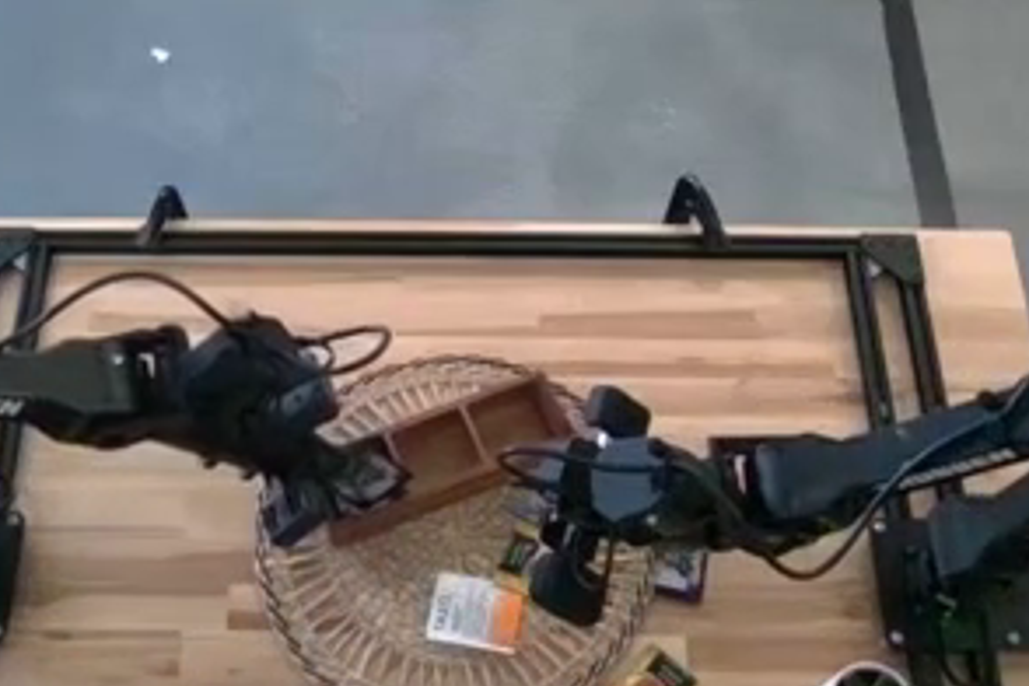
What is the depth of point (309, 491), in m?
0.882
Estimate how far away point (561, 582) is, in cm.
86.5
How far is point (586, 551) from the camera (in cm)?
89.4
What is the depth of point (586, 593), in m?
0.886
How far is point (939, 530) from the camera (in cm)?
92.1
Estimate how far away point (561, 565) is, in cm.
87.0
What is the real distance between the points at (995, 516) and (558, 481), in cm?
34.7
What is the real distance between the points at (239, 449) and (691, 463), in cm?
35.1
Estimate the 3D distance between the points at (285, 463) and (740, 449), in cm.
36.2
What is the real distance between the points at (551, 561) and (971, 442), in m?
0.313
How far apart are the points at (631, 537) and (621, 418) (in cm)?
10.4
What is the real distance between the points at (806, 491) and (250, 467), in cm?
43.2
